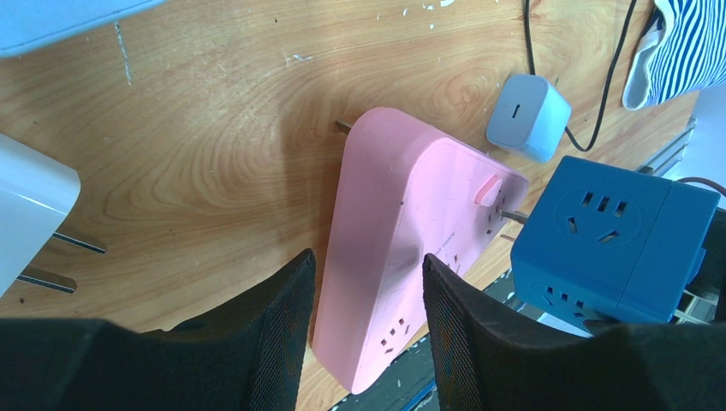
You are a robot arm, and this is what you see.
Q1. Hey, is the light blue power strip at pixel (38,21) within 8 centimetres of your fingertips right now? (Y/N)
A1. N

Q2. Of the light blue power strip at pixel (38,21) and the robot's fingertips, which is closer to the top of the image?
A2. the light blue power strip at pixel (38,21)

